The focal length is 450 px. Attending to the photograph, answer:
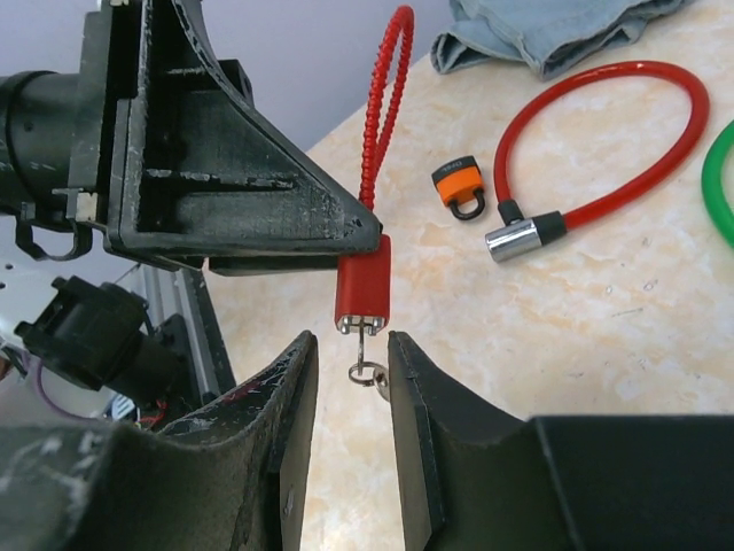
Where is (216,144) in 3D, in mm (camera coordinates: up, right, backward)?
(48, -53, -158)

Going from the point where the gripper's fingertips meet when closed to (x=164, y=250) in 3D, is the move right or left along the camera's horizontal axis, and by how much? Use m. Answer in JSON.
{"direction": "left", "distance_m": 0.064}

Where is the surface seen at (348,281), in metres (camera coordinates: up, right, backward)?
(-0.001, -0.007, -0.157)

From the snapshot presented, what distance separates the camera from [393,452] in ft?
1.049

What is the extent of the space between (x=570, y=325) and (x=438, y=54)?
43.3cm

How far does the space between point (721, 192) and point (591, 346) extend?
0.141 meters

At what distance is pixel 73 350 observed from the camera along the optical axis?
1.240 ft

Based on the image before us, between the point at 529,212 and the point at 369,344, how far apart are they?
0.593 ft

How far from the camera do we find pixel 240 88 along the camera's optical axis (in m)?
0.206

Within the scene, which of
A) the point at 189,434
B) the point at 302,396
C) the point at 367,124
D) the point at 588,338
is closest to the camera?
the point at 189,434

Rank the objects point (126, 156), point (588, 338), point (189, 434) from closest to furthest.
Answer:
point (189, 434) → point (126, 156) → point (588, 338)

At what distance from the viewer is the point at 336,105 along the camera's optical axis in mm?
723

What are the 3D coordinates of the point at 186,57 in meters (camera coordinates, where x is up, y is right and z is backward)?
(0.078, -0.064, -0.158)

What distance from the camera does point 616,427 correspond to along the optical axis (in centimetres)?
3.4

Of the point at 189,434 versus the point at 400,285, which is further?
the point at 400,285

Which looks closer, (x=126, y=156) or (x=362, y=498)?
(x=126, y=156)

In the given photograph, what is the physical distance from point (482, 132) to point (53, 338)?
1.507ft

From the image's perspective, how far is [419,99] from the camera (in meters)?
0.608

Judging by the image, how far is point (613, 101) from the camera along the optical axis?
0.423 m

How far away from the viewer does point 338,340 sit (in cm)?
41.3

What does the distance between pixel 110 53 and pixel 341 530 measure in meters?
0.300

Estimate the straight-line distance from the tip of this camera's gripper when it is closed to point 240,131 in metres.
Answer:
0.084

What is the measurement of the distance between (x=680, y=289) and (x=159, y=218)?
0.308 meters

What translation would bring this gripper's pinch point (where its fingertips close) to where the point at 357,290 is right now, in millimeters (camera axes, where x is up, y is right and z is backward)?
(16, 0, -7)

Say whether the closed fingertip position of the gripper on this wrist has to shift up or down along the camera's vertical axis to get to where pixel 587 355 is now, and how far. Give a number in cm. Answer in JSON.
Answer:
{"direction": "down", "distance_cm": 3.0}

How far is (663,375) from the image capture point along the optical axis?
265 millimetres

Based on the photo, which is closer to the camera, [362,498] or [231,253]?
[231,253]
